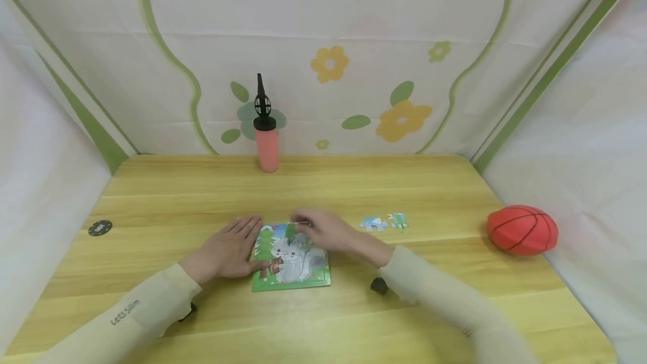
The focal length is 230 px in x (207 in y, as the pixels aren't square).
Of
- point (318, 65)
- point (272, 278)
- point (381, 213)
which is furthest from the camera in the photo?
point (381, 213)

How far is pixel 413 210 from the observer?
60.1cm

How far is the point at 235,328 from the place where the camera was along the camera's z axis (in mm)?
394

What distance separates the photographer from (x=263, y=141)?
0.560 m

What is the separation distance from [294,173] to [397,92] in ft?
1.138

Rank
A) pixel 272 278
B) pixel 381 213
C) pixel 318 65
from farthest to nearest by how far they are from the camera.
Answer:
pixel 381 213, pixel 318 65, pixel 272 278

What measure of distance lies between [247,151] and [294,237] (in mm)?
337

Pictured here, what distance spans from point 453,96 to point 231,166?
62.1cm

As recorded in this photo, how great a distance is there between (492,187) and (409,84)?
424 millimetres

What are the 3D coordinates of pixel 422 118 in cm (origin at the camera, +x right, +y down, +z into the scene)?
(27.6, -19.9, 65.8)

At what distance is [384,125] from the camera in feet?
2.151

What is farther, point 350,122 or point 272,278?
point 350,122

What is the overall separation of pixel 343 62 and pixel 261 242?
457mm

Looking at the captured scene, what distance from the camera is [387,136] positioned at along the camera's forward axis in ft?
2.264

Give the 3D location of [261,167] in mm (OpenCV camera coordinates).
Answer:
(-166, -44, 622)

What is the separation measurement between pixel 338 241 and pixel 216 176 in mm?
378

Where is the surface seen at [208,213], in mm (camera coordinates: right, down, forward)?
(-255, 77, 518)

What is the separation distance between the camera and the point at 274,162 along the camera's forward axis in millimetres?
608

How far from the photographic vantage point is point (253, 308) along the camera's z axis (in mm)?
417

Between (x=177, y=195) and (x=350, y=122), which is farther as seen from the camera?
(x=350, y=122)

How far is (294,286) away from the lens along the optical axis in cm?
44.6

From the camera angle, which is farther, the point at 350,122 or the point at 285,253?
the point at 350,122

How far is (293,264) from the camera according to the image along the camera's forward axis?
47.2cm
